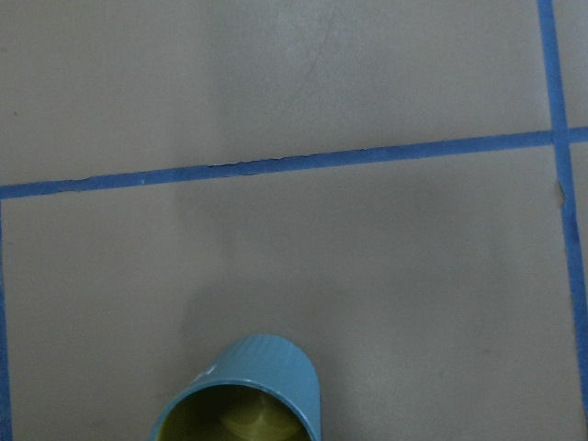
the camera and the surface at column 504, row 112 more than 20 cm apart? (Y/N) Y
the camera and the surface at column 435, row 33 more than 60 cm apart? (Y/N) N
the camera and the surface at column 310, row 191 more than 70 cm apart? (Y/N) N
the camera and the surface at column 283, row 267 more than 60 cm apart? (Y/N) N
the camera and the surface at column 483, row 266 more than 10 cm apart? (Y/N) Y
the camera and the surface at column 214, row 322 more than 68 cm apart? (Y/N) N
